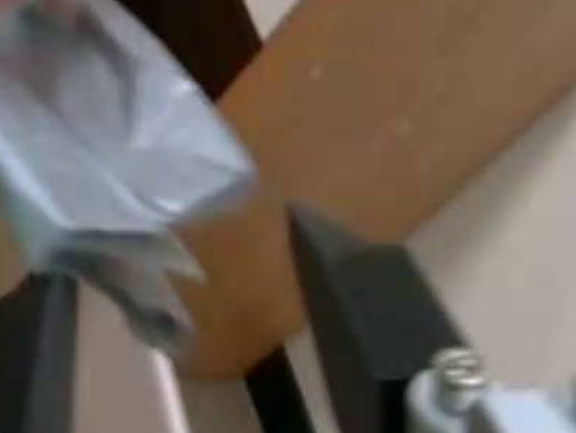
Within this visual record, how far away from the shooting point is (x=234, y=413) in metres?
0.699

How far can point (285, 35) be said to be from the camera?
0.379 metres

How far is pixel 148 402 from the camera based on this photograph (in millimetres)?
187

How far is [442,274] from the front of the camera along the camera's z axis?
25.74 inches

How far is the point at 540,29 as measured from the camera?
50.6 cm

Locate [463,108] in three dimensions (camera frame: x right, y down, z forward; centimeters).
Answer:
(12.3, -6.0, 53.4)

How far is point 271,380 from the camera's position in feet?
2.386

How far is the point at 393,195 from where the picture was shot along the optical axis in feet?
1.929

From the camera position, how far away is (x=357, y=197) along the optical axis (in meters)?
0.555

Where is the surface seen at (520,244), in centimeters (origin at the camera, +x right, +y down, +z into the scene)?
(18.6, 1.6, 62.1)

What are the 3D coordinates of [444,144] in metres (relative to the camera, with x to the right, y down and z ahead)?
(0.116, -0.043, 0.563)

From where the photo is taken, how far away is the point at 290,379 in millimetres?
720
